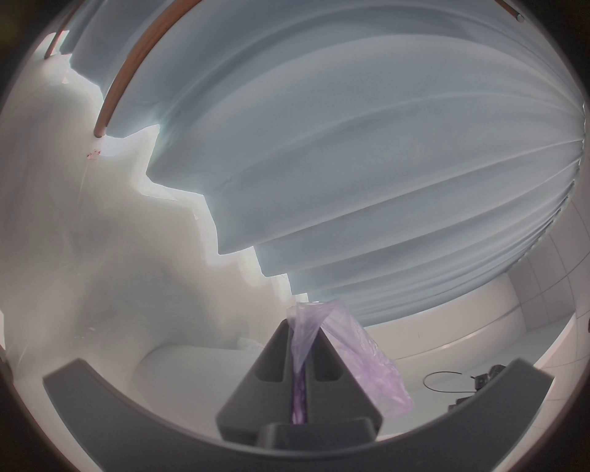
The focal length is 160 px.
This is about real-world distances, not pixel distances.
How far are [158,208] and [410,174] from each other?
457 millimetres

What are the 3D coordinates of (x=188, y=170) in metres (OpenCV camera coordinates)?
(-0.196, -0.122, 0.248)

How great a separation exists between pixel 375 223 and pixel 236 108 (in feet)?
1.14

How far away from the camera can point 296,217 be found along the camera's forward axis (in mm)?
271

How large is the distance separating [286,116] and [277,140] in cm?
4.8

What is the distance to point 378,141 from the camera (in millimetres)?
205

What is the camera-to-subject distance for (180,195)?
30.9 cm

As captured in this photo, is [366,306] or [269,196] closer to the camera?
[269,196]

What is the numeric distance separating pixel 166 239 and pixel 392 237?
0.49 m

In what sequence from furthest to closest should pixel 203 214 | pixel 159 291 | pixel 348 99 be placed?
pixel 203 214 → pixel 159 291 → pixel 348 99

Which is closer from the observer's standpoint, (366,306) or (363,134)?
(363,134)

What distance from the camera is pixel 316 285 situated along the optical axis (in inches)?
22.19

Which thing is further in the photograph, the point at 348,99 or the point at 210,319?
the point at 210,319

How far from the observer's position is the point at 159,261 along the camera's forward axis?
0.783 feet

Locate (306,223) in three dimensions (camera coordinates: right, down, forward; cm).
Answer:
(2.0, -2.2, 27.4)

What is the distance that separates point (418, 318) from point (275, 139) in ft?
8.52

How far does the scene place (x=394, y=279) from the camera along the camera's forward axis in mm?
601

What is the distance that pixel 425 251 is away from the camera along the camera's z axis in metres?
0.44

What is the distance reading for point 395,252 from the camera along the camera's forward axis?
0.47 metres

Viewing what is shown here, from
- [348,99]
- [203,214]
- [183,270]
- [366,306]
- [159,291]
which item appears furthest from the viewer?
[366,306]

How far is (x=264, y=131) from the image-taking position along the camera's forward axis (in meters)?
0.21

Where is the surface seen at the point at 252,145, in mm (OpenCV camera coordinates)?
(-71, -152, 240)

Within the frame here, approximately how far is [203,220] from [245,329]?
312mm
